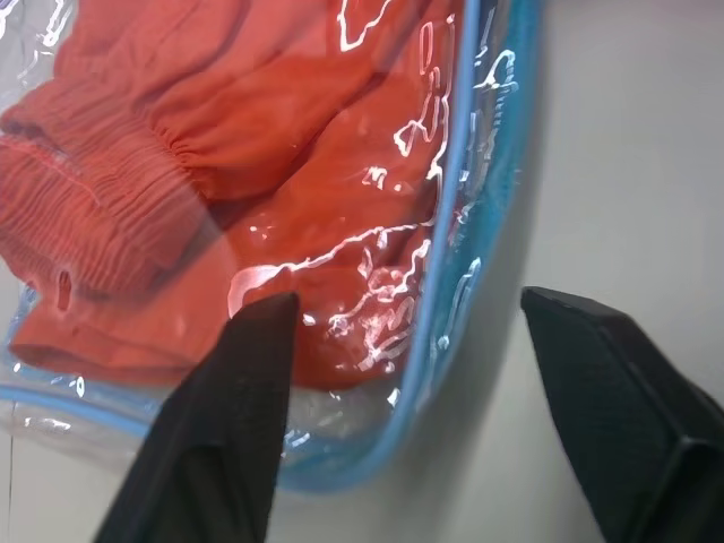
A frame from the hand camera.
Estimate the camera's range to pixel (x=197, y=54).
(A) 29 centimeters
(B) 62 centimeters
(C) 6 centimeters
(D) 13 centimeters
(D) 13 centimeters
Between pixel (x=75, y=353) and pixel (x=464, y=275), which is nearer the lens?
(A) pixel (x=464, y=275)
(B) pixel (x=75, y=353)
(A) pixel (x=464, y=275)
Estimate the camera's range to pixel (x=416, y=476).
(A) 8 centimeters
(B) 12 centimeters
(B) 12 centimeters
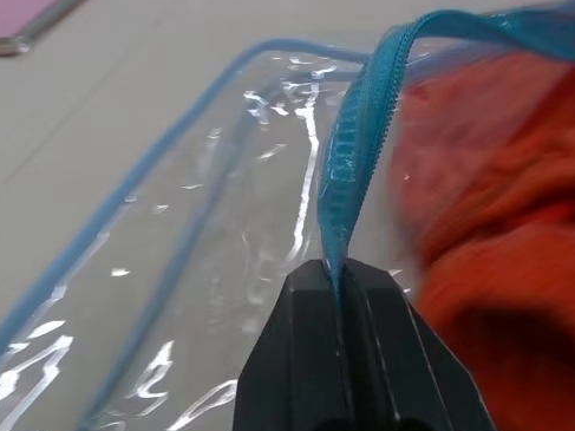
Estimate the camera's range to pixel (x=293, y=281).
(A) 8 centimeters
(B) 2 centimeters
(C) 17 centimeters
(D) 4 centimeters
(A) 8 centimeters
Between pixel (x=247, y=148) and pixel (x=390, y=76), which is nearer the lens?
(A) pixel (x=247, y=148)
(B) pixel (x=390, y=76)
(B) pixel (x=390, y=76)
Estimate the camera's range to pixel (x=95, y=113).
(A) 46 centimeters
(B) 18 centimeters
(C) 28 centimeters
(C) 28 centimeters
